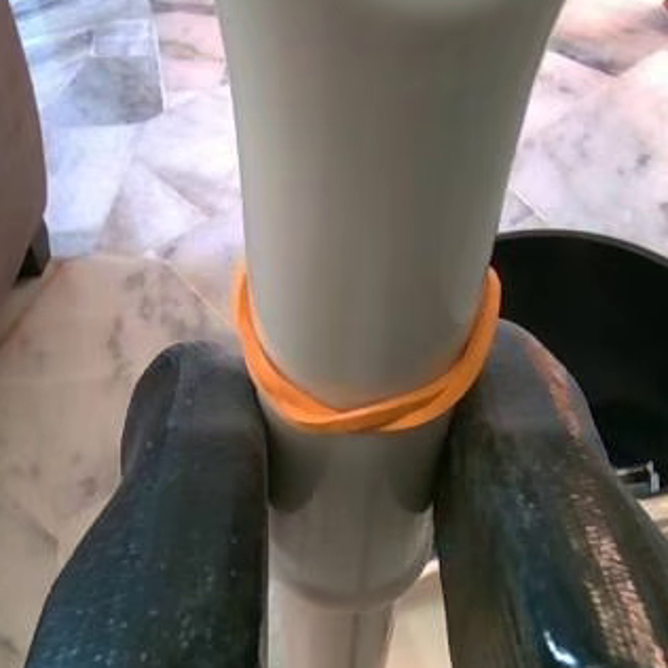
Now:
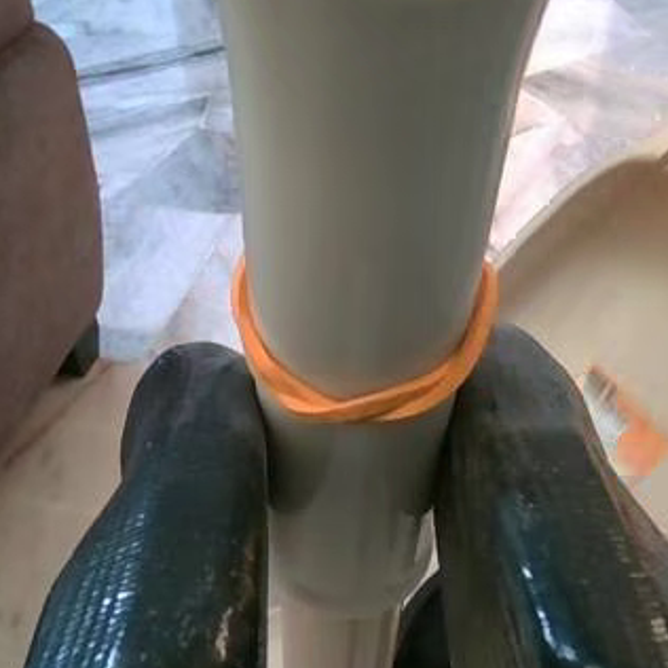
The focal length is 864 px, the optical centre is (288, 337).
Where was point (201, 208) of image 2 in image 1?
[112, 122]
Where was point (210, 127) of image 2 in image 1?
[101, 55]
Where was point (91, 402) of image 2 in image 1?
[52, 296]
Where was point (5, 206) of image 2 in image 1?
out of view
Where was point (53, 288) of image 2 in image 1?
[14, 174]
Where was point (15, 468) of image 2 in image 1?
[1, 355]
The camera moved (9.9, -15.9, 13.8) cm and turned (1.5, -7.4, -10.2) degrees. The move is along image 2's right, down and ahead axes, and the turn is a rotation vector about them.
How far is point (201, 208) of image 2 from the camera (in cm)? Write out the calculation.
Same point in image 1: (112, 122)
Lens distortion: small
Without the rotation = (112, 122) rotated by (-1.5, 7.4, 10.2) degrees = (264, 131)
Parallax in y = 131 - 208 = -77 px
Pixels from centre = 131 - 337 = -206 px
Depth = (focal length × move down - pixels from centre × move ahead) / parallax = (864 × (-15.9) - (-206) × 13.8) / (-77) = (-13737.6 - (-2842.8)) / (-77) = -10894.8 / (-77) = 141.5 cm
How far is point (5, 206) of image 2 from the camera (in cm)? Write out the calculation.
Same point in image 1: out of view, so can't triangulate
Estimated depth ≈ 83.2 cm
